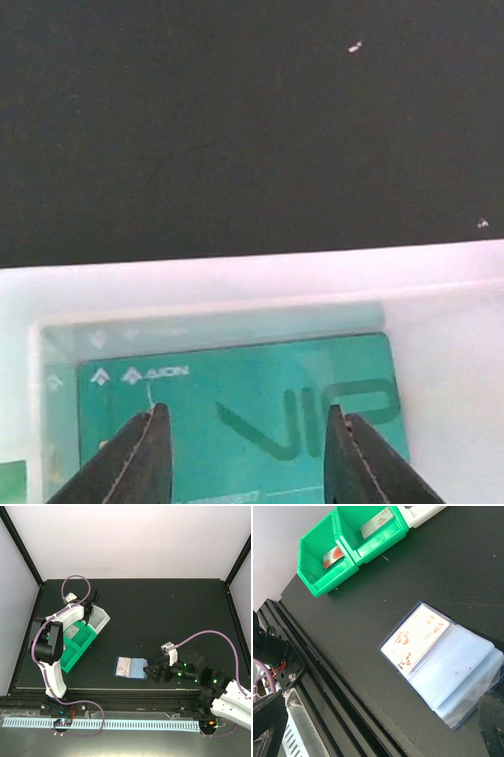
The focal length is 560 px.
The approach depth from the fingertips to the teal VIP card at <259, 395> is about 6.1 cm.
For the fingers to line up with the teal VIP card at <259, 395>, the hand should shift 0.3 cm to the right.
